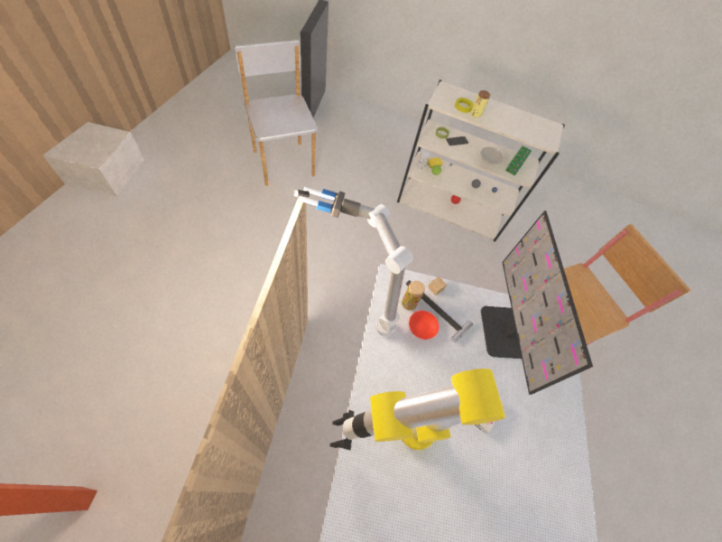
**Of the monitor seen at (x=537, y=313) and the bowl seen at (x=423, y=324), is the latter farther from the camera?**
Yes.

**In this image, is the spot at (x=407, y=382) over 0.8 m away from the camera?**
Yes.

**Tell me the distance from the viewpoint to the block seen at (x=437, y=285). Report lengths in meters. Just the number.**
1.55

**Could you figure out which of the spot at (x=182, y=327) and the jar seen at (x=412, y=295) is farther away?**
spot at (x=182, y=327)

